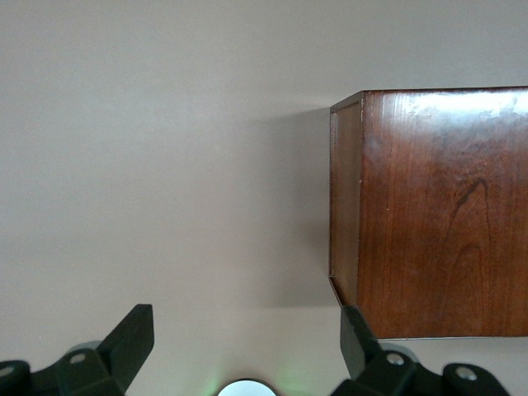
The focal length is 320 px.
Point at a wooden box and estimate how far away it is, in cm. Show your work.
Location: (430, 162)
Opposite edges: (428, 90), (428, 336)
Size in pixels = 336 − 90 = 246 px
Physical size ≈ 33.6 cm
Depth = focal length × physical size ÷ size in pixels = 320 × 33.6 ÷ 246 = 43.7 cm
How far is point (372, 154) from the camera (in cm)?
40.7
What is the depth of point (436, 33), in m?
0.572
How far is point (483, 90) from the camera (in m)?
0.392
